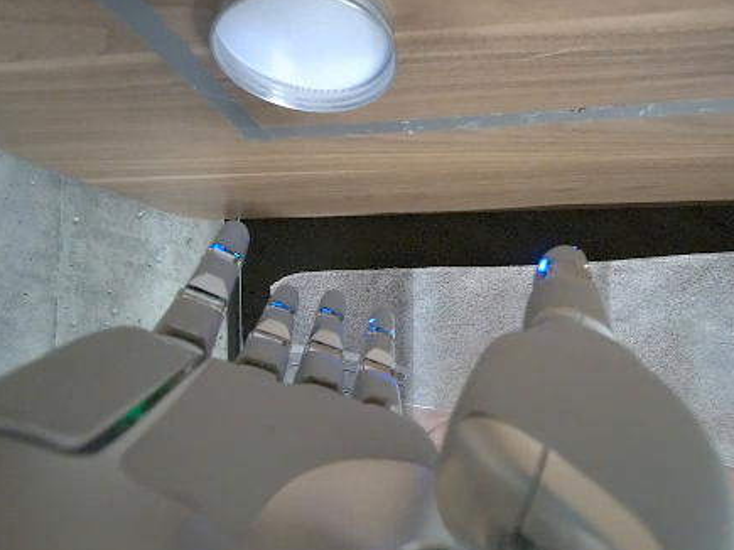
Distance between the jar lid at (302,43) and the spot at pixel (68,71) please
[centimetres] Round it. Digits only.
14

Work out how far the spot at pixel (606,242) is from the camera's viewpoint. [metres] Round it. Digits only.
0.45

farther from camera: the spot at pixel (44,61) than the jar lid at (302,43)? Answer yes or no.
Yes.

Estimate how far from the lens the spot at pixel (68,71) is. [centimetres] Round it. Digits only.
22

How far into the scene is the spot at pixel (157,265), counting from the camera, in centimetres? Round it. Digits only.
53

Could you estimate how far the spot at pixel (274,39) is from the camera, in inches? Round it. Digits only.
7

